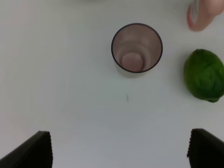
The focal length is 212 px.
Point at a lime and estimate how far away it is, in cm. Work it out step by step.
Location: (203, 74)
Edge pixels: (203, 49), (203, 99)
Size in pixels = 99 - 49 = 50 px
Physical size ~ 7.7 cm
Depth = focal length * physical size / size in pixels = 212 * 7.7 / 50 = 32.6 cm
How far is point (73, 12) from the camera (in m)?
0.40
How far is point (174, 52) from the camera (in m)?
0.38
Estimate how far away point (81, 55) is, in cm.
38.9
